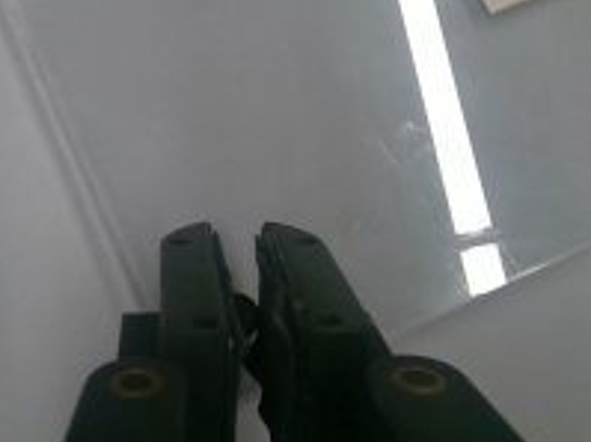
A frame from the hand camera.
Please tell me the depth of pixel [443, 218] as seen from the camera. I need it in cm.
13.2
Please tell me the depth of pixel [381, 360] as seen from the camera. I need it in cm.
7.4
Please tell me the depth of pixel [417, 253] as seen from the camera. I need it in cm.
13.0
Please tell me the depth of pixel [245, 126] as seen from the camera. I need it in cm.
12.8
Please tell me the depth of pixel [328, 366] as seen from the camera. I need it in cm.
7.5
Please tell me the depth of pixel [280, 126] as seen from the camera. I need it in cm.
13.0
